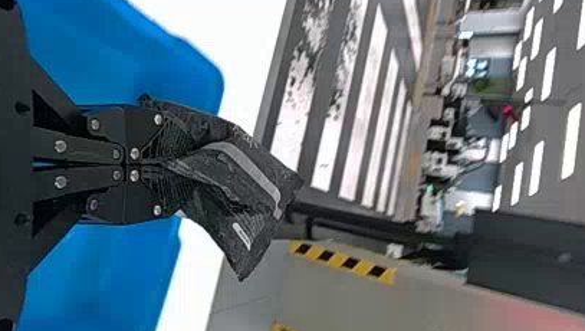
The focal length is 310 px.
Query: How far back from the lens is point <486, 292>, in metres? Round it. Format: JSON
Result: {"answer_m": 1.92}
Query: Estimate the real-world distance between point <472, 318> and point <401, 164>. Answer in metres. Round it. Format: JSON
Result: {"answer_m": 4.80}
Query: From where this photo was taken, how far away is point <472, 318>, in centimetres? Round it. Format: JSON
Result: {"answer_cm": 183}
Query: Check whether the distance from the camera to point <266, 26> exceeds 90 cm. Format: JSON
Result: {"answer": false}
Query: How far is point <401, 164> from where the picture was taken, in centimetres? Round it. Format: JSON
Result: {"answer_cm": 639}
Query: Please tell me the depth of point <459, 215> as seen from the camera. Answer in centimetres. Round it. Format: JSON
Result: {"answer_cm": 1068}
